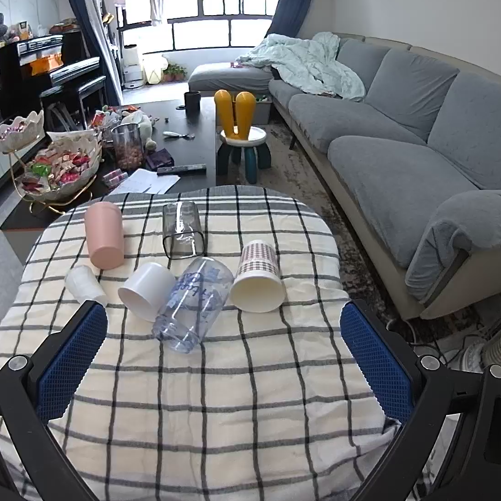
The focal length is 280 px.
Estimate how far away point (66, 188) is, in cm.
67.3
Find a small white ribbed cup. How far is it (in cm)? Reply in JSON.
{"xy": [85, 283], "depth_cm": 37.0}
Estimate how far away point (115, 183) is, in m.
0.817
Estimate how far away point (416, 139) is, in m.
1.178
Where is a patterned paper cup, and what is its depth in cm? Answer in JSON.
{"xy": [258, 277], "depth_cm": 34.4}
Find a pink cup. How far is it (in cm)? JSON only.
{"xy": [104, 234], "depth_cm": 43.1}
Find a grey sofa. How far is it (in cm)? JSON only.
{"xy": [425, 136], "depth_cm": 118.1}
